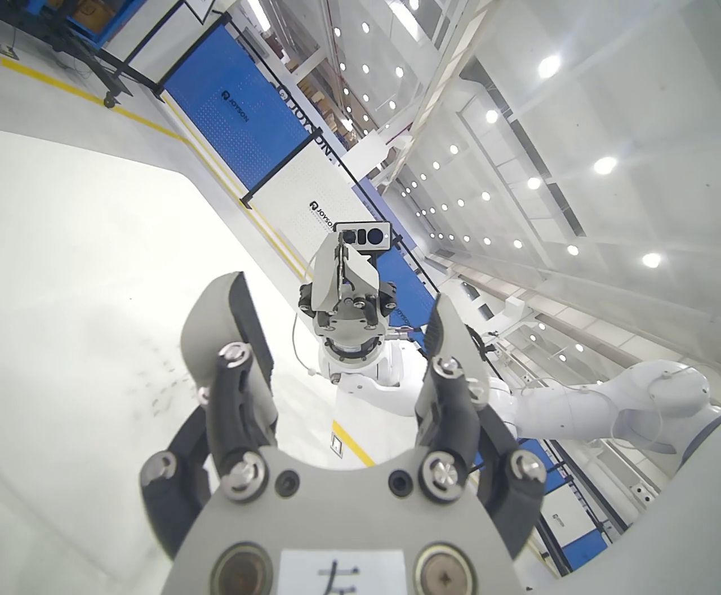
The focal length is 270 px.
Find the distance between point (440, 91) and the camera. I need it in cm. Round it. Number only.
673

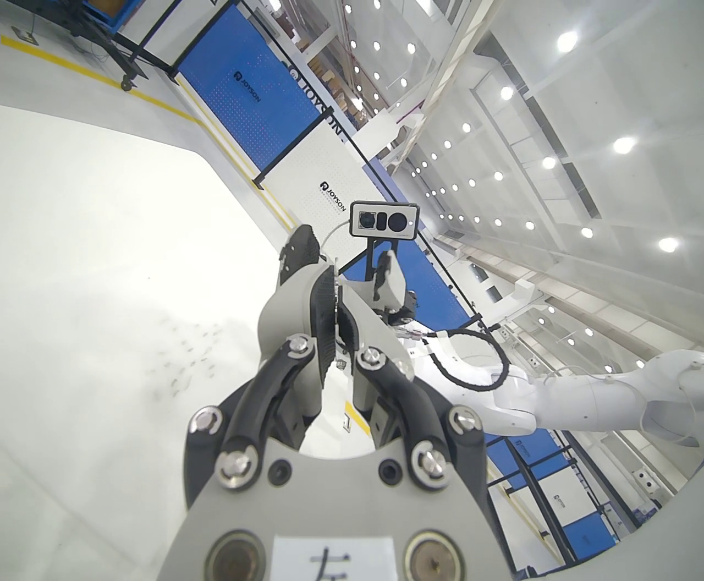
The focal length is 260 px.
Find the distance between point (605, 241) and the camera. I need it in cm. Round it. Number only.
588

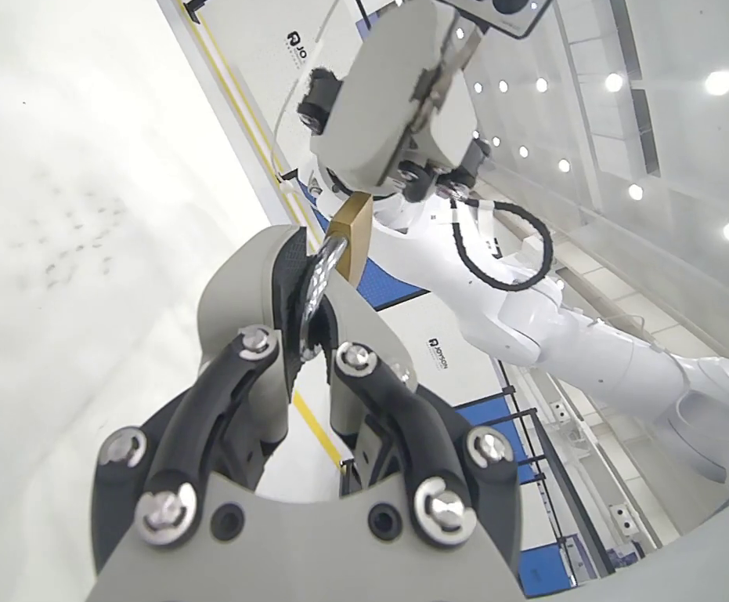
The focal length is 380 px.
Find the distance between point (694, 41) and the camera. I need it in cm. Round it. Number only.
532

